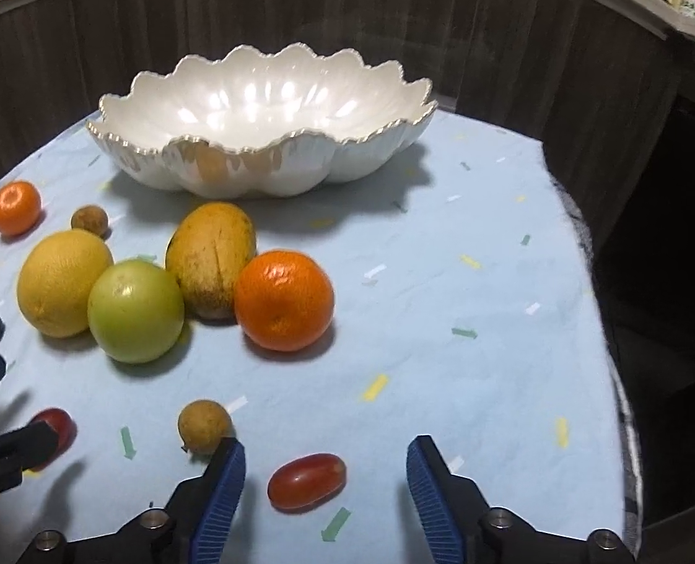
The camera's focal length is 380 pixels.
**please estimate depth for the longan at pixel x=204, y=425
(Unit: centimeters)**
12.7 centimeters

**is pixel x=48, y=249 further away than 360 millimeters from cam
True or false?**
False

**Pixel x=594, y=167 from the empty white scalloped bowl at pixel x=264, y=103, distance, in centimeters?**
65.0 centimeters

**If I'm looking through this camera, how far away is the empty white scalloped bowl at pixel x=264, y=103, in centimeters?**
37.8 centimeters

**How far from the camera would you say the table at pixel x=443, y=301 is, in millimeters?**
206 millimeters

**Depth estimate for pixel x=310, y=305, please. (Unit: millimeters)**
156 millimeters

